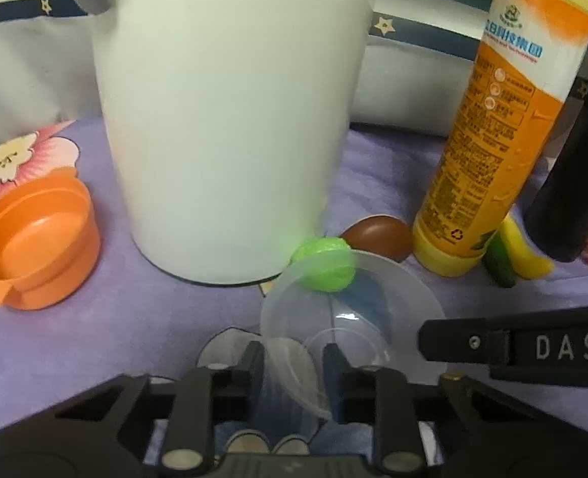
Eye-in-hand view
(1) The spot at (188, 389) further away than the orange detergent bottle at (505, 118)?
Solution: no
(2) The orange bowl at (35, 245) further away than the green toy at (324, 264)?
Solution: yes
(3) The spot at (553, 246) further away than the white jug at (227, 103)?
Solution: yes
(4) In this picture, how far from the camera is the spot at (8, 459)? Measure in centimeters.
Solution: approx. 4.5 cm
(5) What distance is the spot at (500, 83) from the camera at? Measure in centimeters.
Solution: approx. 15.2 cm
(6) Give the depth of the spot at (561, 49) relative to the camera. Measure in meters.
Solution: approx. 0.123 m
